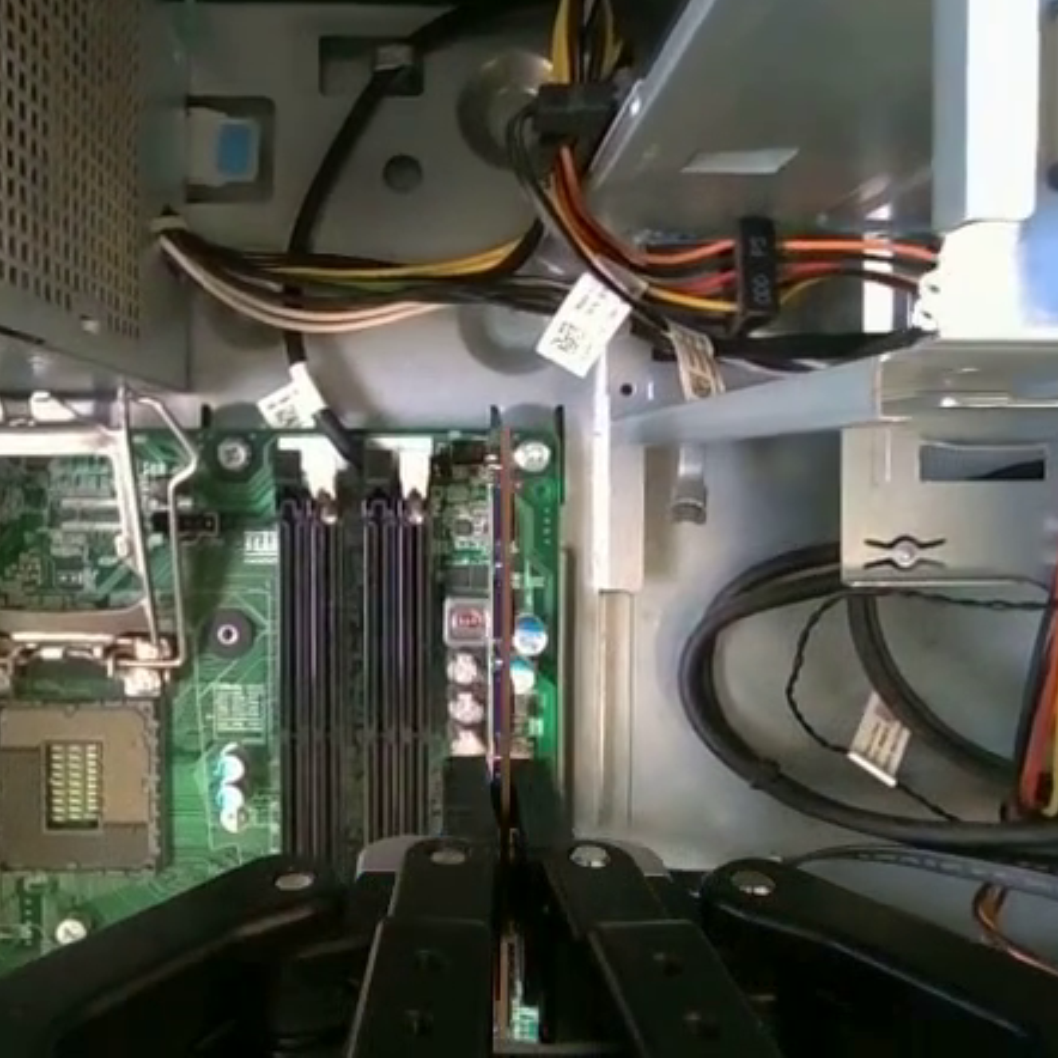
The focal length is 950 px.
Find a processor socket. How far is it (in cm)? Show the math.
Location: (75, 781)
Opposite edges: (75, 702), (75, 870)
Span in pixels = 870 - 702 = 168 px
Real span ≈ 4.1 cm
Depth = focal length × real span / span in pixels = 950 × 4.1 / 168 = 23.2 cm
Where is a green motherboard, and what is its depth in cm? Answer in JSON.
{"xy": [230, 544], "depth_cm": 22.8}
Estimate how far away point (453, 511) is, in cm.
22.8
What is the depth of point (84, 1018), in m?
0.080
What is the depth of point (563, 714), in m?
0.241
